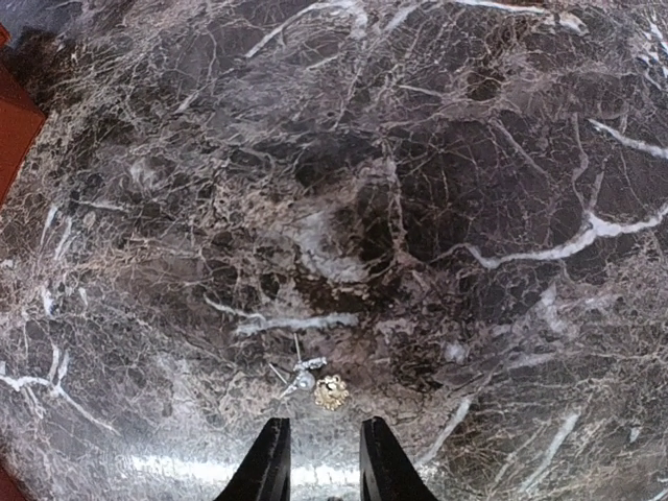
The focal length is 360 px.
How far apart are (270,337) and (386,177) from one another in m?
0.074

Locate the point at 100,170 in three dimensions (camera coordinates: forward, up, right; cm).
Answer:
(14.7, 3.9, -10.8)

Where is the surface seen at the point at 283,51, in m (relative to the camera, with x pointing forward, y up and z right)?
(0.138, 0.086, -0.018)

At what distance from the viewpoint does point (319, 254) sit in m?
0.132

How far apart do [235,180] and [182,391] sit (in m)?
0.092

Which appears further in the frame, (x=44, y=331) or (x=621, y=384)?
(x=44, y=331)

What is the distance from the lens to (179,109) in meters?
0.143

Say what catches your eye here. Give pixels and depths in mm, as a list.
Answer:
- silvery stud (303,380): 130 mm

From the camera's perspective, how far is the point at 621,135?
0.385ft

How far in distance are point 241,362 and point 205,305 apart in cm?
2.7

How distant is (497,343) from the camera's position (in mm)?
122

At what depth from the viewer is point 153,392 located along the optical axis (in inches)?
5.45

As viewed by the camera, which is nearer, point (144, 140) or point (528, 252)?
point (528, 252)

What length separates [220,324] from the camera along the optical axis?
0.445 feet

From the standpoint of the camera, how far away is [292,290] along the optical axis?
13.3 cm

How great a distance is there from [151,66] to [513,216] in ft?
0.580

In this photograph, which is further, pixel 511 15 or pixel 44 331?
pixel 44 331

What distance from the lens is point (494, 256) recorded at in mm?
124
